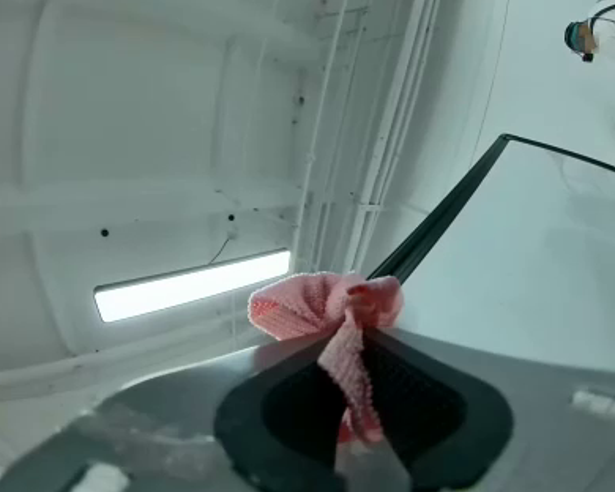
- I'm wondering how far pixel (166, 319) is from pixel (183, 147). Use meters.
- 1.580 m
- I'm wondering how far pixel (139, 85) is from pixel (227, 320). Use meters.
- 2.282 m
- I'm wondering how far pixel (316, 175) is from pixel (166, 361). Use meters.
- 2.472 m
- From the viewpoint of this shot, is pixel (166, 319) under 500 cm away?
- yes
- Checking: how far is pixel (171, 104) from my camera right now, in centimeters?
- 153.7 cm
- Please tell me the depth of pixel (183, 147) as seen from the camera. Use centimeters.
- 175.3 cm
